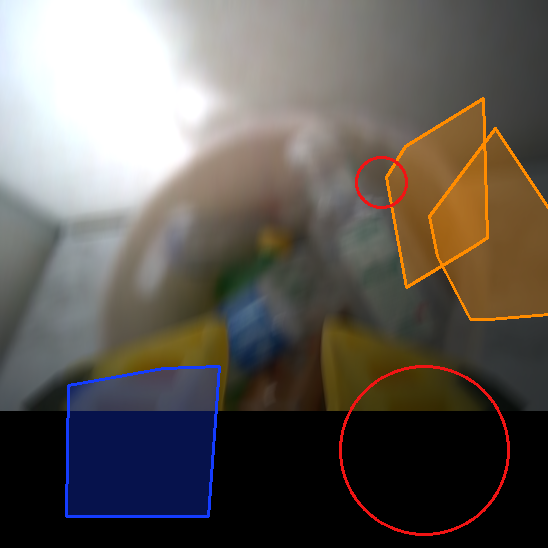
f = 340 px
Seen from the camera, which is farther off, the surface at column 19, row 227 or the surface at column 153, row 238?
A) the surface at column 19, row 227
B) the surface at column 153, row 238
A
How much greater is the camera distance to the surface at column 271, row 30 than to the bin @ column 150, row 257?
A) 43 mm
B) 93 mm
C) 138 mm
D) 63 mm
B
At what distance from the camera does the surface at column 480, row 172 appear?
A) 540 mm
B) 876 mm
A
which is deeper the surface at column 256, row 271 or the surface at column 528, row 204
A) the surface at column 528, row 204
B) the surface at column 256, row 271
A
